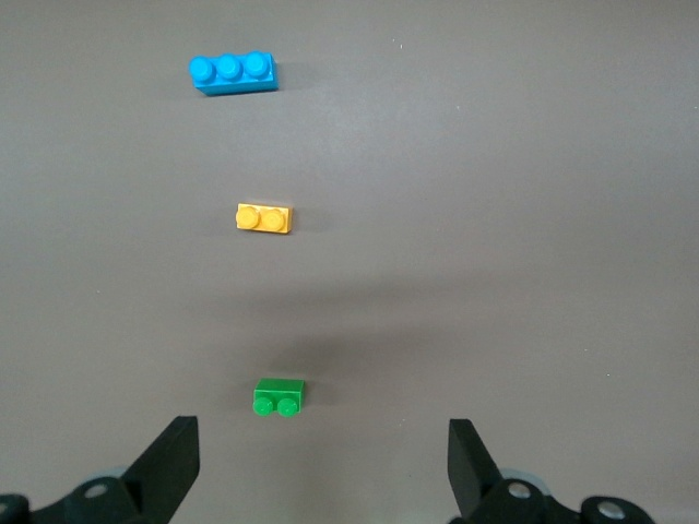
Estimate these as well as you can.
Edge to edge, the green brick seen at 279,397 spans 6.4 cm.
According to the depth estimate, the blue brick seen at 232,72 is 48.4 cm from the camera.
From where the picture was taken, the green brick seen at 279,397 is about 55.8 cm away.
